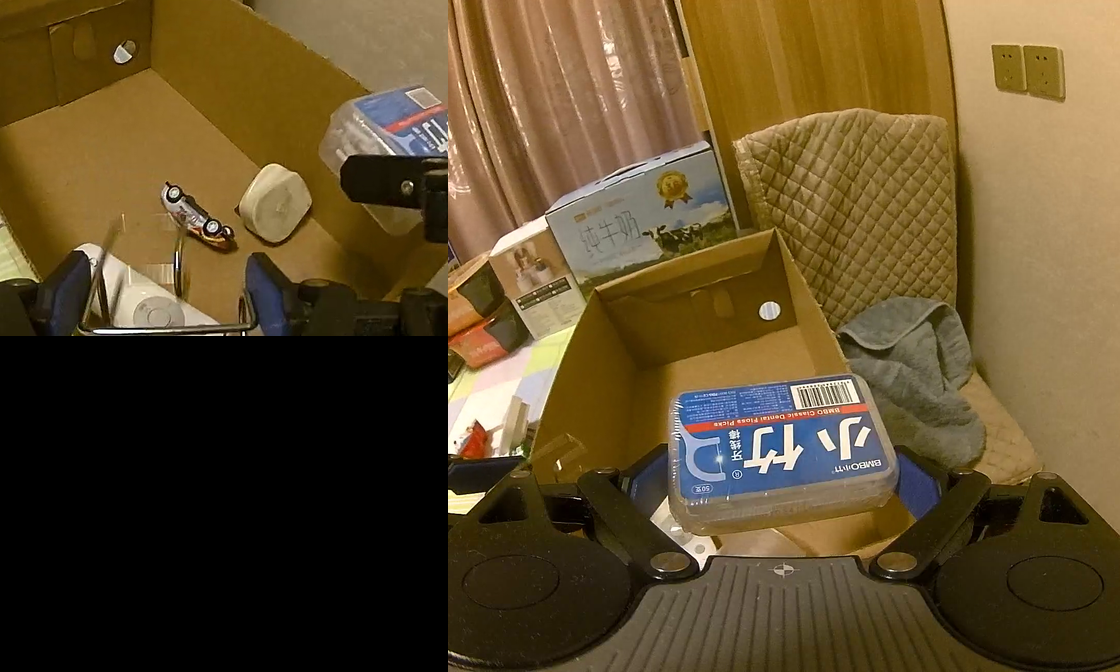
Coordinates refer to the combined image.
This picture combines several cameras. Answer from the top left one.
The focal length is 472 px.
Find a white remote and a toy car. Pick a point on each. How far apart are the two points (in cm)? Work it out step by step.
White remote: at (163, 316), depth ≈ 28.0 cm
Toy car: at (197, 217), depth ≈ 32.2 cm
Offset across the image ≈ 6.1 cm
Depth offset = 32.2 − 28.0 = 4.2 cm
Total distance = √(offset across the image² + depth offset²) = √(6.1² + 4.2²) = 7.4 cm
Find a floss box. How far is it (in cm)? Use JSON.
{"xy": [409, 132], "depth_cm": 17.3}
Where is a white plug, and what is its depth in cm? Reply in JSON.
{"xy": [275, 202], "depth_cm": 32.2}
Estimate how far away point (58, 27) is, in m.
0.377
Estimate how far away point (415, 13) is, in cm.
67.3
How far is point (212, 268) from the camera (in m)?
0.325
